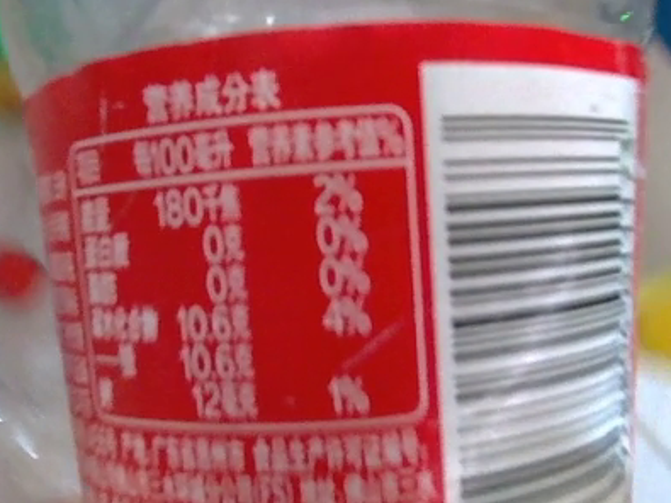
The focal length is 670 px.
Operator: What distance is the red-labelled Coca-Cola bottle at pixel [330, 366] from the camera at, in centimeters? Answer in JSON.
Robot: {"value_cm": 4.9}
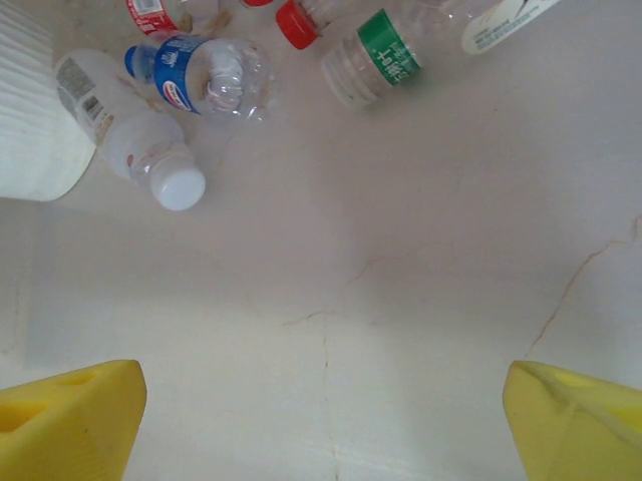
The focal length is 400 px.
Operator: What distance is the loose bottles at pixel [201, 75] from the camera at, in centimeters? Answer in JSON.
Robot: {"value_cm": 27.9}
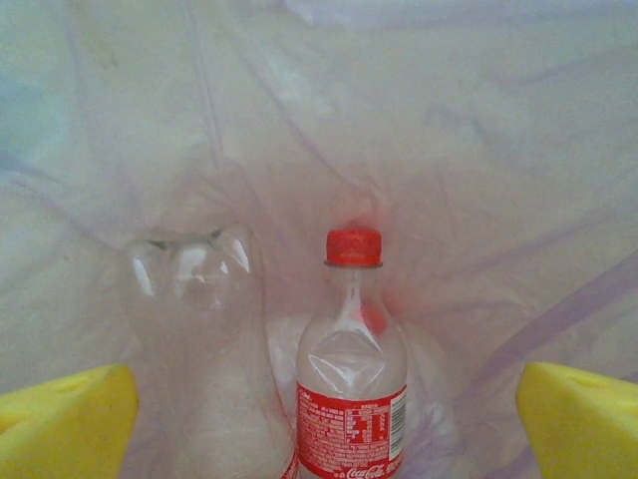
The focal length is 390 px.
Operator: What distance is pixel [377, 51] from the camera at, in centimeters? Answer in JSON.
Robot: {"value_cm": 11.9}
